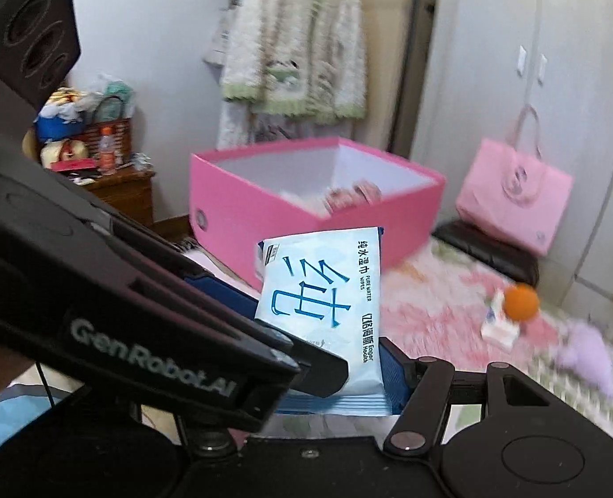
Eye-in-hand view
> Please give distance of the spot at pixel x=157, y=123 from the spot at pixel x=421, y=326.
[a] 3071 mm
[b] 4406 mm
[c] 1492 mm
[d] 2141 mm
[c] 1492 mm
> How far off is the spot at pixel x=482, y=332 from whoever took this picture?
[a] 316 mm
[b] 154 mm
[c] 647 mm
[a] 316 mm
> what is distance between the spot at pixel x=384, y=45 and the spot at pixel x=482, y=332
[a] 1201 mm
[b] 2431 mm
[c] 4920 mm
[a] 1201 mm
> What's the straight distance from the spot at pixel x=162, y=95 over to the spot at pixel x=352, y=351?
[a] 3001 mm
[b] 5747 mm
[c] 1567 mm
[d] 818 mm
[c] 1567 mm
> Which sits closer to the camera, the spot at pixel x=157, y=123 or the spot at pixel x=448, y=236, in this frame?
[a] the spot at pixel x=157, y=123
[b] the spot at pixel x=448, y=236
[b] the spot at pixel x=448, y=236
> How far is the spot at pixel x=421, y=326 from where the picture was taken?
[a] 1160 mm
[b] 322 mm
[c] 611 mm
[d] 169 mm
[b] 322 mm
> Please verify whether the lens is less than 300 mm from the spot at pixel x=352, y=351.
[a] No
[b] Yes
[b] Yes
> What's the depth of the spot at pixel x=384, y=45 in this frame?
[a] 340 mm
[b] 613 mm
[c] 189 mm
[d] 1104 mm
[d] 1104 mm
